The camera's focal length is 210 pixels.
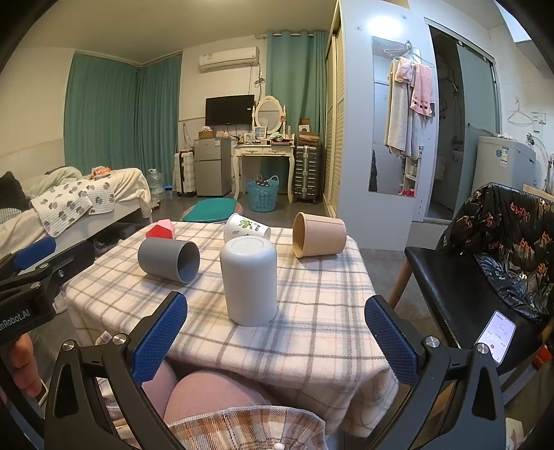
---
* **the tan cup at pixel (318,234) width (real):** 7.6 centimetres
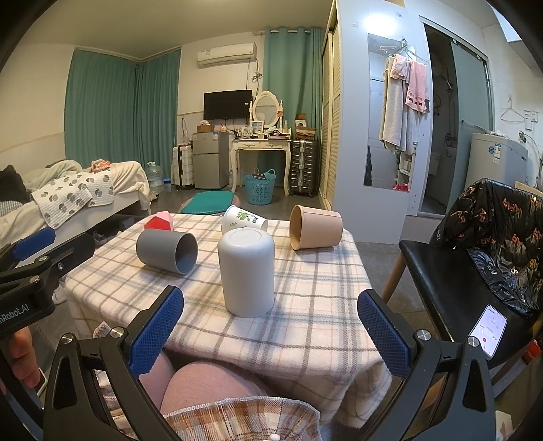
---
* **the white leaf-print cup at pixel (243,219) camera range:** 41.5 centimetres
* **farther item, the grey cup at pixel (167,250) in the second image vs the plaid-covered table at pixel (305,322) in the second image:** the grey cup
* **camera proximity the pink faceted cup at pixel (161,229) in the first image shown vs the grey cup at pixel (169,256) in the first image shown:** the grey cup
